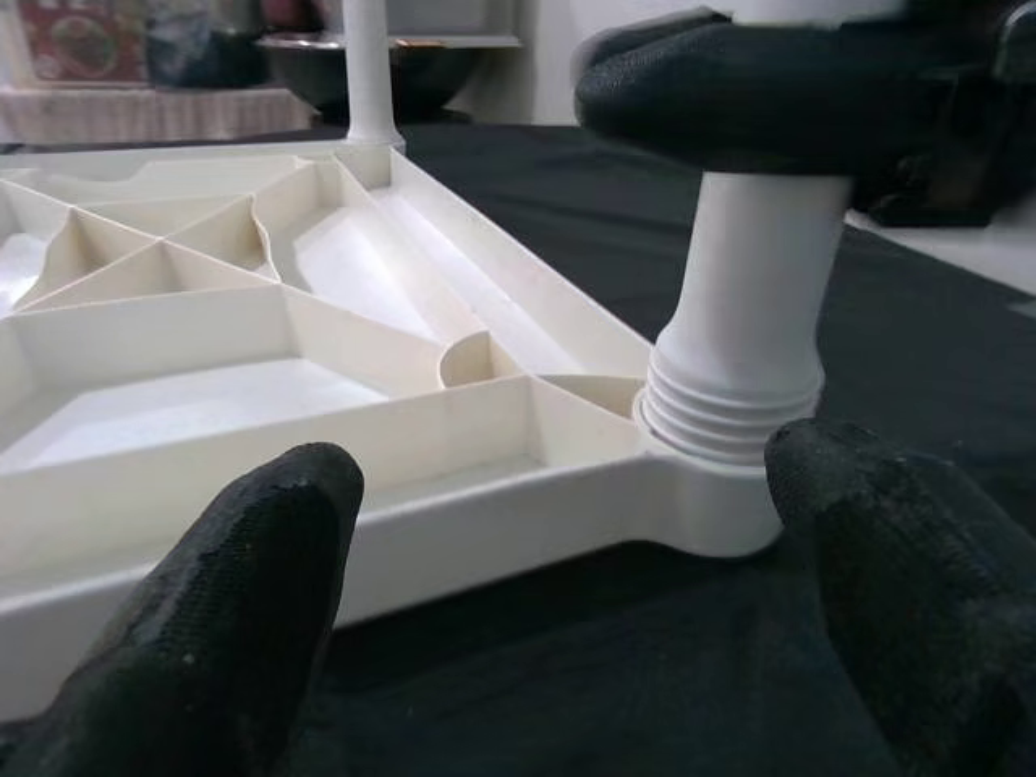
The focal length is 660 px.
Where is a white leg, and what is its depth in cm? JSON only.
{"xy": [735, 373], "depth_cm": 17.9}
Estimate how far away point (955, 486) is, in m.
0.07
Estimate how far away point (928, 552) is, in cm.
6.6
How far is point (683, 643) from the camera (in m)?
0.19
